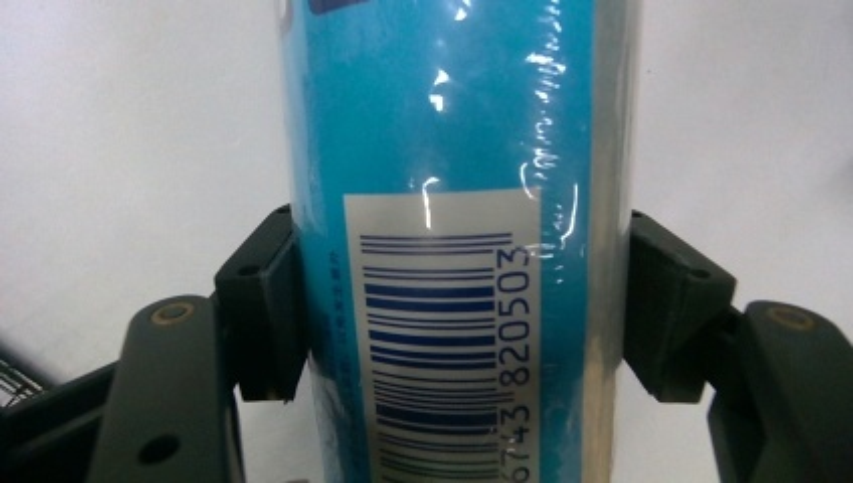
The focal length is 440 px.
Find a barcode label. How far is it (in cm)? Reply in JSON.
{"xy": [443, 246], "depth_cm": 6.6}
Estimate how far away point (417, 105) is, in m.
0.062
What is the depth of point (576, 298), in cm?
7.0
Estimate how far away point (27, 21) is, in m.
0.142
